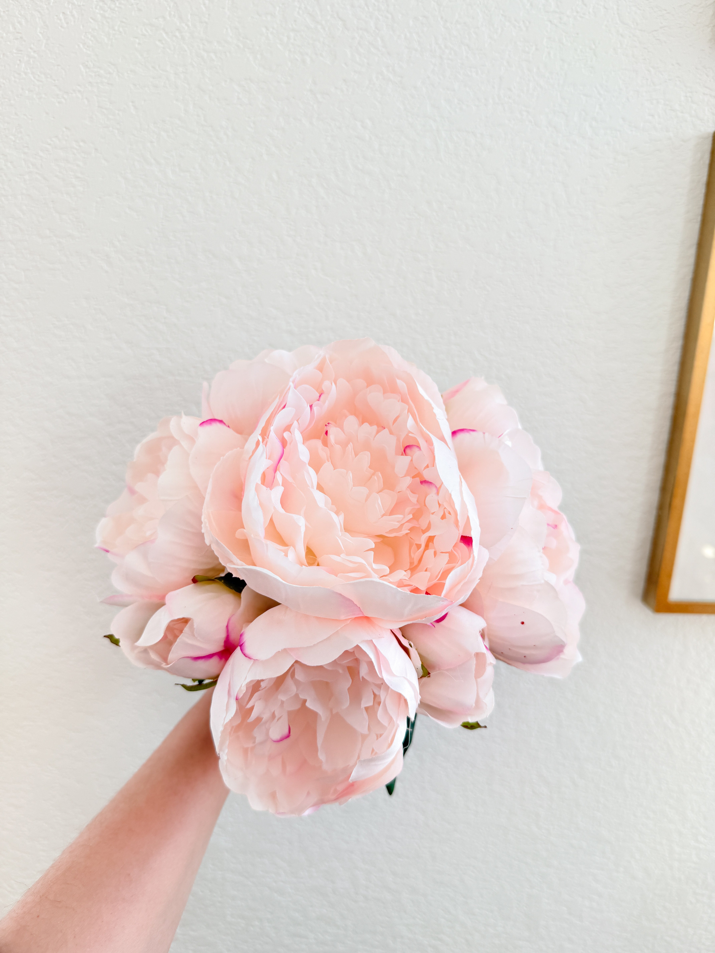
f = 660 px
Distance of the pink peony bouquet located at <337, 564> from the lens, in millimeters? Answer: Approx. 317 millimetres
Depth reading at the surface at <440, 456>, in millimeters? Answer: Approx. 322 millimetres
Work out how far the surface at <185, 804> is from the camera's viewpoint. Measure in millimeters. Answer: Approx. 430 millimetres
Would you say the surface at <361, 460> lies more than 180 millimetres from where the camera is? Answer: Yep
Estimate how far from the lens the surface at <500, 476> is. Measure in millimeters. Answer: Approx. 343 millimetres
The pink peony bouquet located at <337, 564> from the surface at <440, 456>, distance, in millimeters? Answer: Approx. 73 millimetres
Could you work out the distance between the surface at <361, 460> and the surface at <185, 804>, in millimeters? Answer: Approx. 267 millimetres
